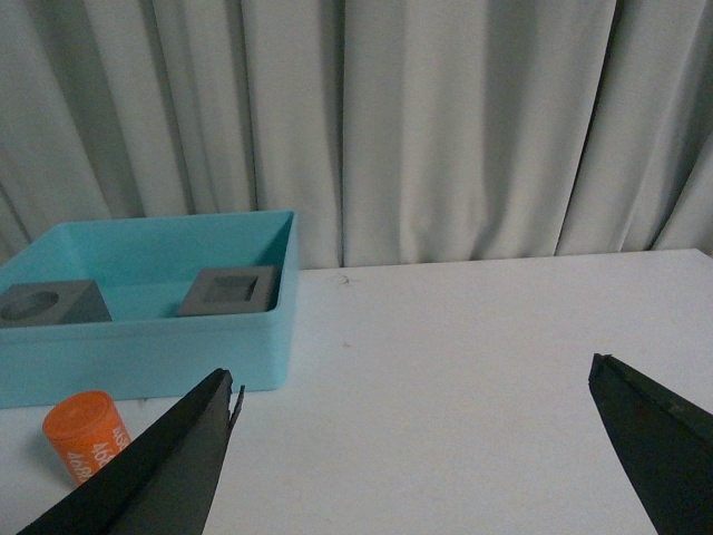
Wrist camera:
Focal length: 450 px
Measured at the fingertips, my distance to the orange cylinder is 31 centimetres.
